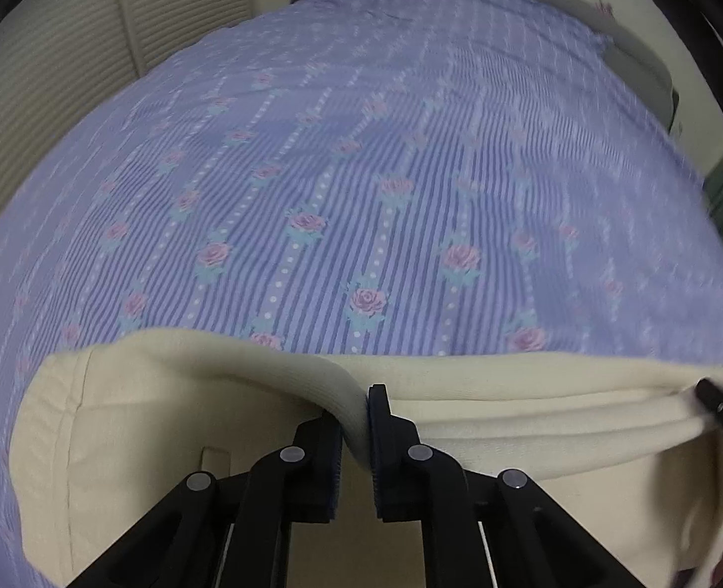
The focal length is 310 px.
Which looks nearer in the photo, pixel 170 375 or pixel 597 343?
pixel 170 375

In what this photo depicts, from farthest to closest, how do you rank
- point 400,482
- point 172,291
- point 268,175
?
point 268,175 → point 172,291 → point 400,482

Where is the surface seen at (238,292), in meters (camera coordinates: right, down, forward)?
(-0.074, -0.002, 0.176)

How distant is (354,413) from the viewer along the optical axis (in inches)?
3.91

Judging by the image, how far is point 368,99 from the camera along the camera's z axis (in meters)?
0.294

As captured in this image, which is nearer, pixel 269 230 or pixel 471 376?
pixel 471 376

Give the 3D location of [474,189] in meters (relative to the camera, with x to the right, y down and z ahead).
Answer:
(0.094, -0.088, 0.234)

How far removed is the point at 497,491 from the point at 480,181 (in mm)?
243

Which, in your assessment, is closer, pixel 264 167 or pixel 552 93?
pixel 264 167

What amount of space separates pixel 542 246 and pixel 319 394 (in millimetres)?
206

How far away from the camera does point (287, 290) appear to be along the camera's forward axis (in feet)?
0.584

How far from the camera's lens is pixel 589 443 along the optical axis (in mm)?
121

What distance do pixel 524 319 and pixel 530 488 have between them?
139 millimetres

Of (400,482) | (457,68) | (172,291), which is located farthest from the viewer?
(457,68)

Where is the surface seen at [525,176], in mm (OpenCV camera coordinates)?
(159, -118, 254)

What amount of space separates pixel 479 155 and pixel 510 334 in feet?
0.598

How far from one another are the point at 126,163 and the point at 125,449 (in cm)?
28.6

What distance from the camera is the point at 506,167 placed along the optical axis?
257 millimetres

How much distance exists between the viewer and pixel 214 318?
6.57 inches

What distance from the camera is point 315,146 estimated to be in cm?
24.4

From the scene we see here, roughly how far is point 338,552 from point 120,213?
0.294 metres

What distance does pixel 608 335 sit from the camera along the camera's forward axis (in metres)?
0.179

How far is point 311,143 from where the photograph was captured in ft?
0.807
